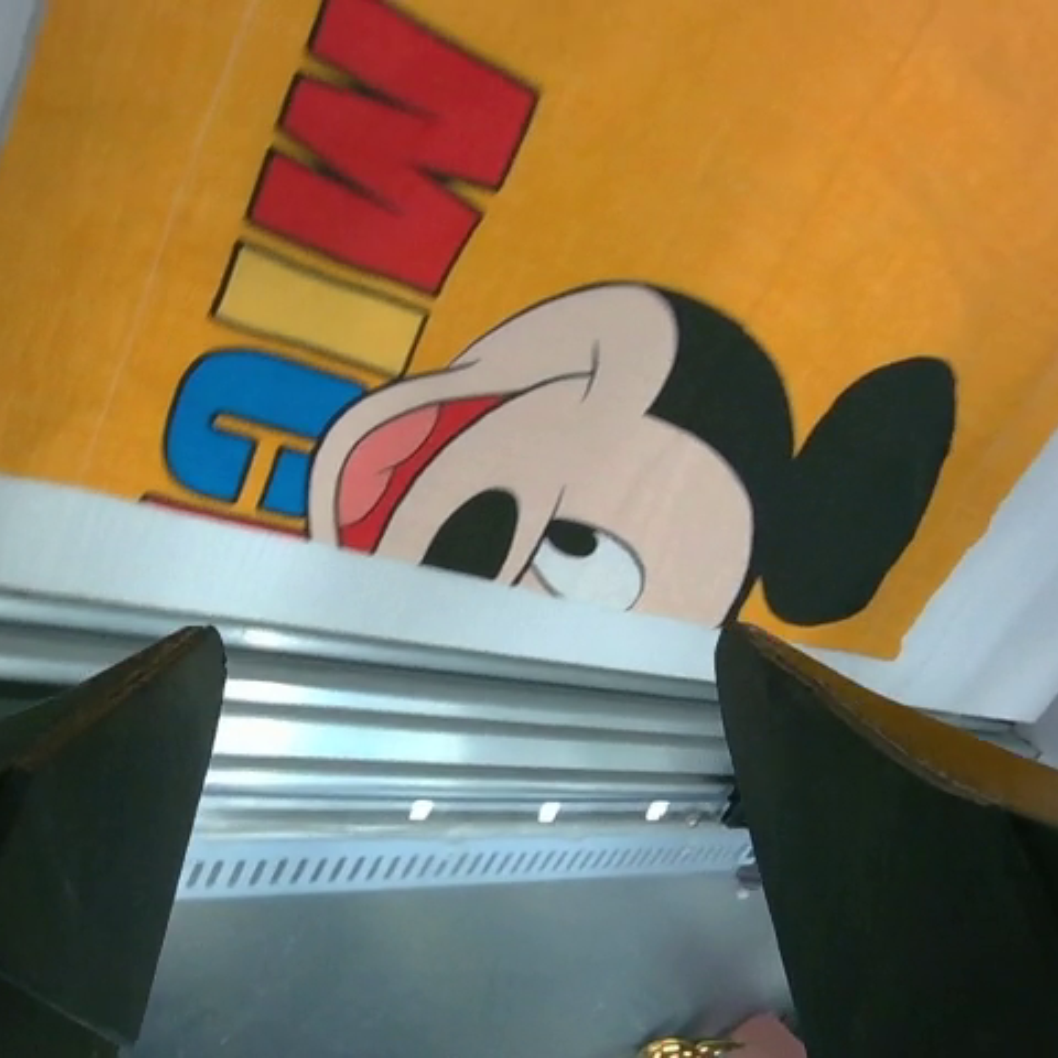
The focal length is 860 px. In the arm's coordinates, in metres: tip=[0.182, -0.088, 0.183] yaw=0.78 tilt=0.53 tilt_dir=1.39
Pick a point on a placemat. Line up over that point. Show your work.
Placemat: at (671, 199)
Where the gripper would land: (243, 333)
Gap right in the image ≈ 0.163 m
Gap up in the image ≈ 0.025 m
Image right, in the arm's axes = (cos(yaw), sin(yaw)) = (cos(0.78), sin(0.78)) = (0.711, 0.703)
Image up, in the arm's axes = (-sin(yaw), cos(yaw)) = (-0.703, 0.711)
Move = gap right × image right + gap up × image up = 0.163 × (0.711, 0.703) + 0.025 × (-0.703, 0.711) = (0.098, 0.132) m
Goal = tip + move = (0.182, -0.088) + (0.098, 0.132) = (0.280, 0.044) m
Length of the move = √(0.098² + 0.132²) = 0.164 m
Already lined up (within 0.02 m)? 0.164 ≥ 0.02, so no
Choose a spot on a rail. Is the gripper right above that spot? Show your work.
Rail: at (472, 728)
Where the gripper would land: (243, 333)
Gap right in the image ≈ 0.084 m
Gap up in the image ≈ -0.225 m
Image right, in the arm's axes = (cos(yaw), sin(yaw)) = (cos(0.78), sin(0.78)) = (0.711, 0.703)
Image up, in the arm's axes = (-sin(yaw), cos(yaw)) = (-0.703, 0.711)
Move = gap right × image right + gap up × image up = 0.084 × (0.711, 0.703) + (-0.225) × (-0.703, 0.711) = (0.218, -0.101) m
Goal = tip + move = (0.182, -0.088) + (0.218, -0.101) = (0.400, -0.189) m
Length of the move = √(0.218² + (-0.101)²) = 0.240 m
Lined up (within 0.02 m)? 0.240 ≥ 0.02, so no
